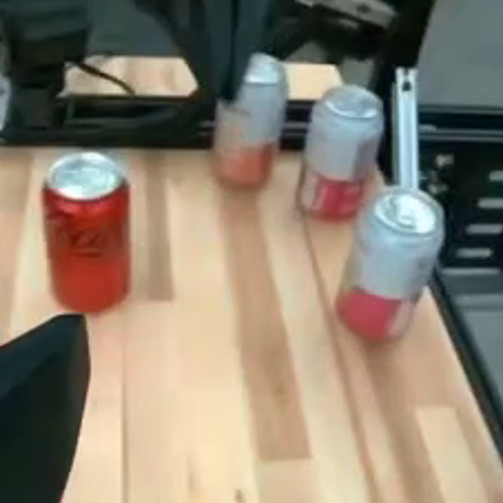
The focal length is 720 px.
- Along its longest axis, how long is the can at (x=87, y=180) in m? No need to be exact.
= 0.13
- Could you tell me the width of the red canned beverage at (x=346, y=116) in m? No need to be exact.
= 0.07
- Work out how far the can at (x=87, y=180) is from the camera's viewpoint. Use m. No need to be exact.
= 0.53
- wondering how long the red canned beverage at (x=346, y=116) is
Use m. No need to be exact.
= 0.13
